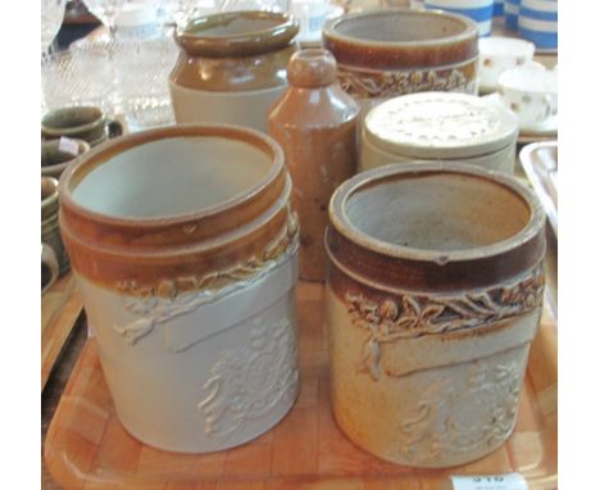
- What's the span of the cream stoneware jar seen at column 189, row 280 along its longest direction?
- 204 mm
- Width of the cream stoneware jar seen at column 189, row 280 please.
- 135 mm
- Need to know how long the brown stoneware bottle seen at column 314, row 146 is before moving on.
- 169 mm
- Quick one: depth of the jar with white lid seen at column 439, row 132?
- 772 mm
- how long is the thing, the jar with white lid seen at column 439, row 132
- 109 mm
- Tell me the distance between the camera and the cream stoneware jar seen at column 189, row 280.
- 656 mm
